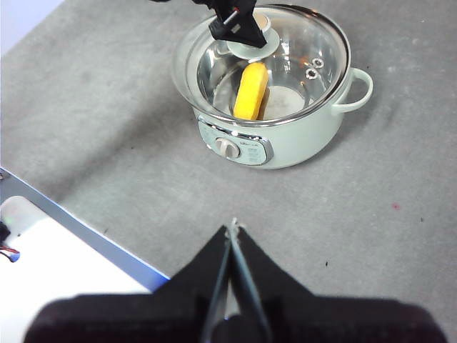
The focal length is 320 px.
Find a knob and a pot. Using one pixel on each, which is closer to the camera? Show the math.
Knob: at (229, 149), depth ≈ 45.7 cm
Pot: at (311, 74), depth ≈ 51.3 cm
Comparison: 45.7 < 51.3
Answer: knob
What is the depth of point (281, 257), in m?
0.463
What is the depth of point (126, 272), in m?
0.490
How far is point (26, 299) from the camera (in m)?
0.490
